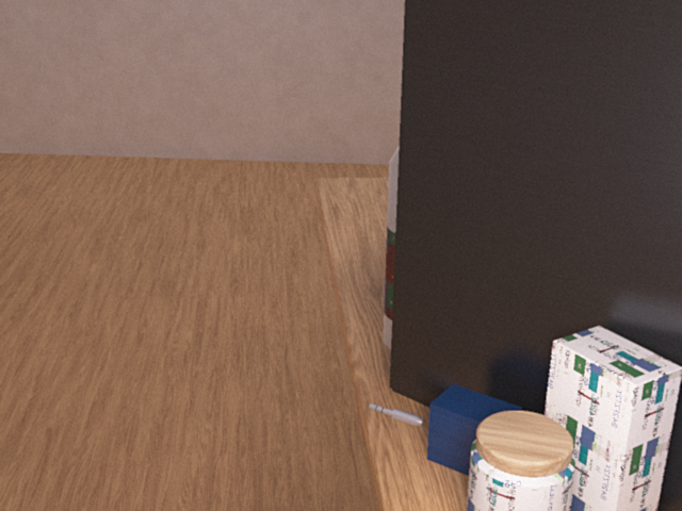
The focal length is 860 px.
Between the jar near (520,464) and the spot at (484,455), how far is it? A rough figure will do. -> From the spot at (484,455) to the jar near (520,464) it is 33 millimetres.
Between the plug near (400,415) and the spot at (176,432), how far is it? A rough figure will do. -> From the spot at (176,432) to the plug near (400,415) it is 1273 millimetres.
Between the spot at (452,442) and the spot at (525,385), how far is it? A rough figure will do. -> From the spot at (525,385) to the spot at (452,442) it is 93 millimetres.
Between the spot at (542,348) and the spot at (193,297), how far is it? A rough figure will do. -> From the spot at (193,297) to the spot at (542,348) it is 2080 millimetres.
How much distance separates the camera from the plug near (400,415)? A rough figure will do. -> The plug near (400,415) lies at roughly 920 millimetres from the camera.
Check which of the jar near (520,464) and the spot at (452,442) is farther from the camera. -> Looking at the jar near (520,464) and the spot at (452,442), the one further back is the spot at (452,442).
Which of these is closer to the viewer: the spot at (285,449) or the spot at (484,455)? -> From the camera's viewpoint, the closer of the spot at (285,449) and the spot at (484,455) is the spot at (484,455).
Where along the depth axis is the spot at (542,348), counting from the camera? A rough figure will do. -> The depth of the spot at (542,348) is 829 millimetres.
